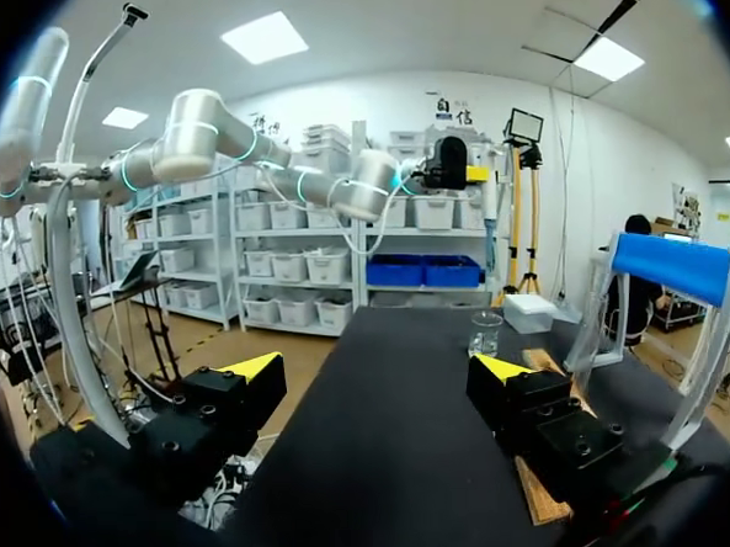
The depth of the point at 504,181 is 163 centimeters.
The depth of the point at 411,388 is 39 centimeters.
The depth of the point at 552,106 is 180 centimeters.
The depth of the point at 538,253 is 214 centimeters.
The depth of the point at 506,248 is 213 centimeters.
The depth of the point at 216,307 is 260 centimeters.
